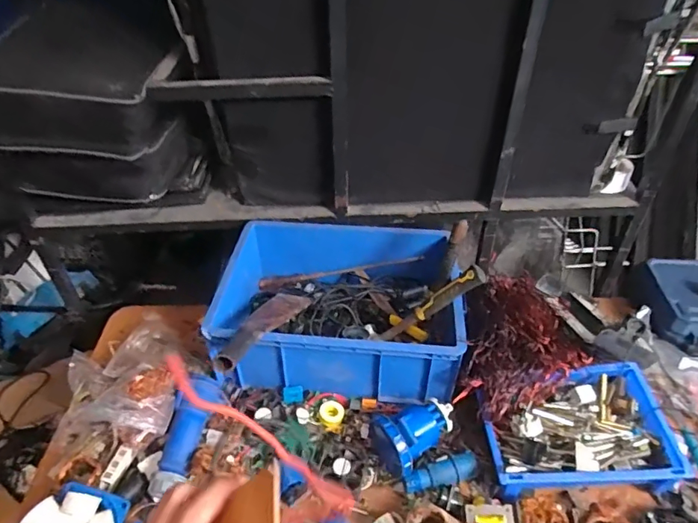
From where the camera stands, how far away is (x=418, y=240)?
1200mm

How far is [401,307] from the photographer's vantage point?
1.160 meters

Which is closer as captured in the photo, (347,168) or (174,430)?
(174,430)

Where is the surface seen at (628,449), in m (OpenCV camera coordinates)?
(0.480, 0.322, 0.846)

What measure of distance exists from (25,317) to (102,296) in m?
0.307

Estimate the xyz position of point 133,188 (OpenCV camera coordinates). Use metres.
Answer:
(-0.478, -0.162, 1.094)

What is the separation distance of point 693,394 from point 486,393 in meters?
0.457

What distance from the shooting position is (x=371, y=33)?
995mm

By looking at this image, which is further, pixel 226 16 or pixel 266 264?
pixel 266 264

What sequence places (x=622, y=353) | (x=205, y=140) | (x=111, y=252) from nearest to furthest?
(x=622, y=353), (x=205, y=140), (x=111, y=252)

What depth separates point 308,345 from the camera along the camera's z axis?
0.885 meters

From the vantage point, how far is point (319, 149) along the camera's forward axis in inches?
43.73

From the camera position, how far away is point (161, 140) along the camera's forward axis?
1.084 metres

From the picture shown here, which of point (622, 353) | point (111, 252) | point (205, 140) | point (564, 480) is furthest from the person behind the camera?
point (111, 252)

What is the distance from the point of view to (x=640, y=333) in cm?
103.1

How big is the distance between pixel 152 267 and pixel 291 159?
110.6 centimetres

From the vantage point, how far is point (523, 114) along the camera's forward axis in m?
1.055

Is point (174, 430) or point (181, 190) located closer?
point (174, 430)

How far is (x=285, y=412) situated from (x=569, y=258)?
1.183m

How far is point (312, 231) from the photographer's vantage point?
121.0 centimetres

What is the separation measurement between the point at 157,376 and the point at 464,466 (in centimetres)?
57.7

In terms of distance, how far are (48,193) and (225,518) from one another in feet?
3.312

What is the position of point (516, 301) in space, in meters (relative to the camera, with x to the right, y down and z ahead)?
(0.314, 0.075, 0.928)
